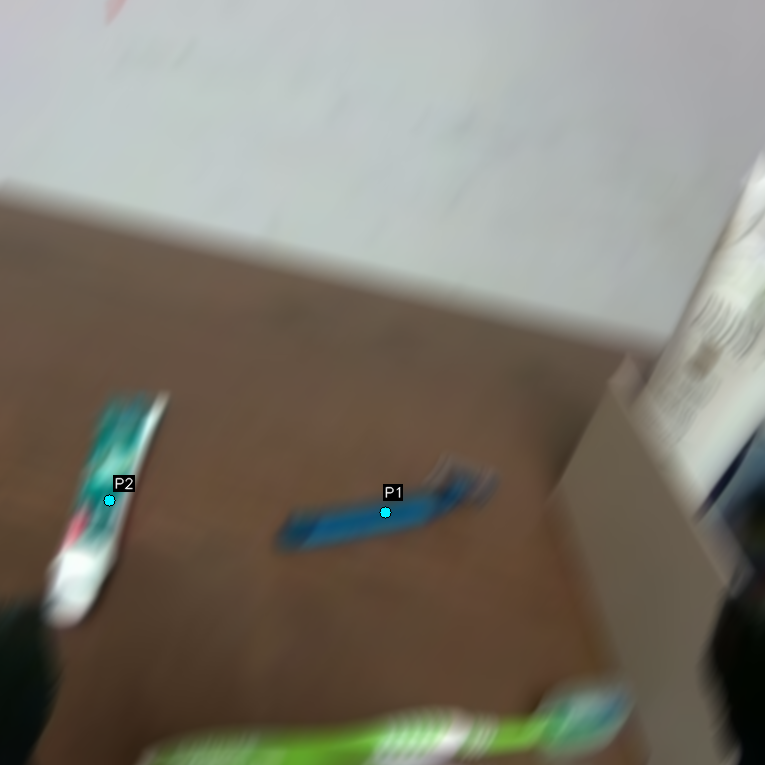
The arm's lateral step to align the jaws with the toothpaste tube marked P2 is 11.2cm to the left.
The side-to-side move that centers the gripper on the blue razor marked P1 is 0.9cm to the right.
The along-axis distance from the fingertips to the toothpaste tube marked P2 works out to 17.4cm.
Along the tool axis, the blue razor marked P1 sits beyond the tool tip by 21.8cm.
